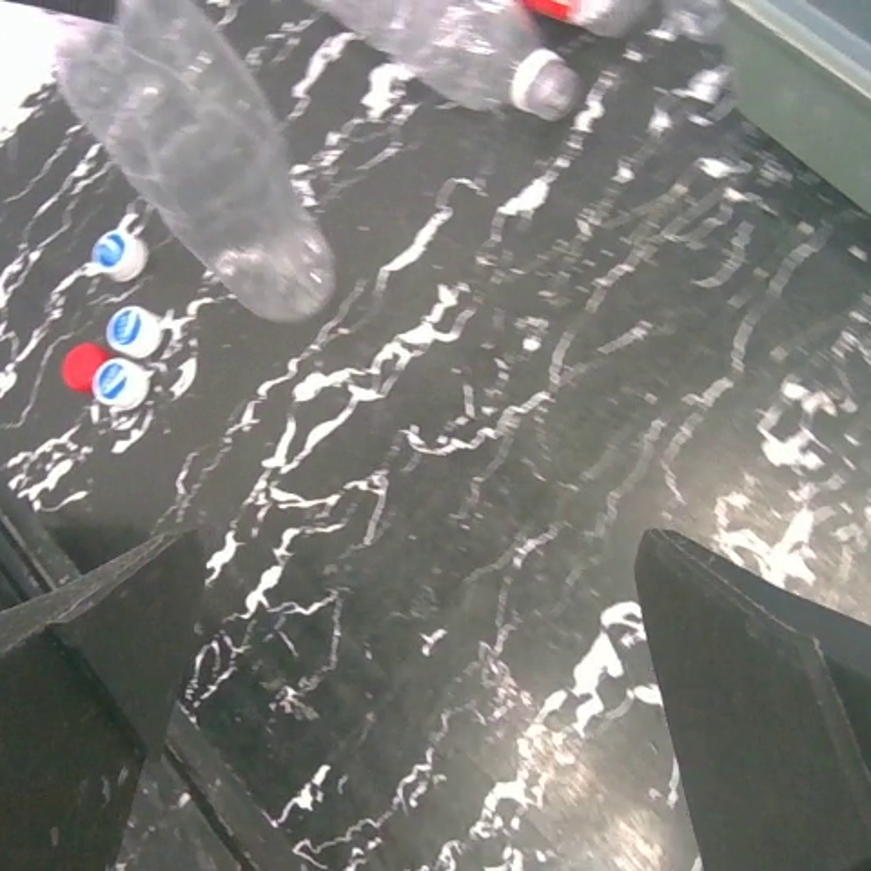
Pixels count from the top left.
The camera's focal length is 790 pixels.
[request] Reading the image line by line, starting at the top like a page of text, which of the plain bottle at pixel x=156, y=82 or the red cap at pixel x=88, y=358 comes later?
[reply] the red cap
[request] Measuring the plain bottle at pixel x=156, y=82's sideways offset from the gripper along the camera's left-to-right axis, is it positive or negative?
[reply] negative
[request] If this picture were projected onto a screen, which side would the red cap at pixel x=88, y=358 be on for the audience in front: left or right?
[reply] left
[request] To slide the red cap at pixel x=88, y=358 to the nearest side edge of the photo, which way should it move, left or right?
[reply] left
